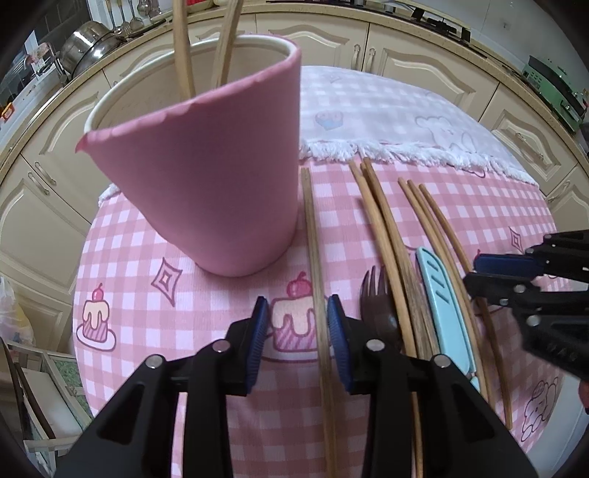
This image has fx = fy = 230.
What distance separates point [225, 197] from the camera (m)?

Around 0.069 meters.

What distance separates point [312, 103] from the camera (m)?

Around 0.206 meters.

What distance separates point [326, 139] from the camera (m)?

Around 0.178 meters.

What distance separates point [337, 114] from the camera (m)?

Around 0.197 meters.

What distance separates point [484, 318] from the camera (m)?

Around 0.118 meters.

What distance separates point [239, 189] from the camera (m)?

Around 0.069 meters.

